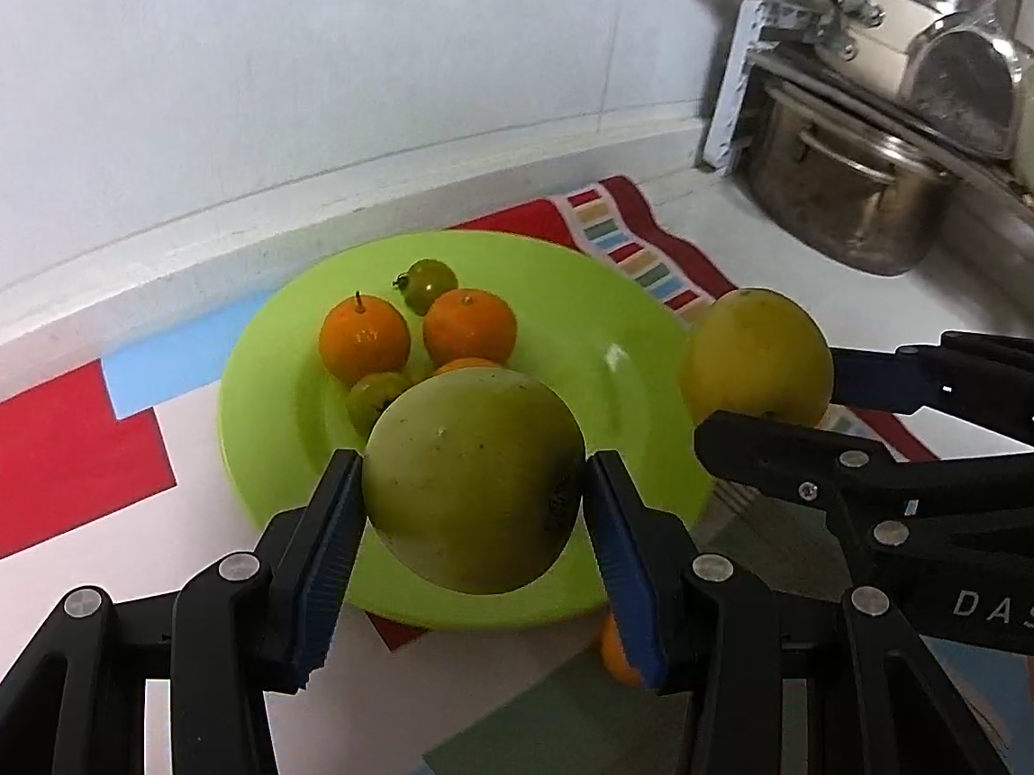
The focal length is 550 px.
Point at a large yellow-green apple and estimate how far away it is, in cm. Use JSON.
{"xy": [473, 459], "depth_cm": 9.7}
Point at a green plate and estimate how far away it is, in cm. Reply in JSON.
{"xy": [594, 333], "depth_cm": 27.8}
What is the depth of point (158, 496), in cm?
20.0
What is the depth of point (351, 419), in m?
0.216
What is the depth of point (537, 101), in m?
0.342
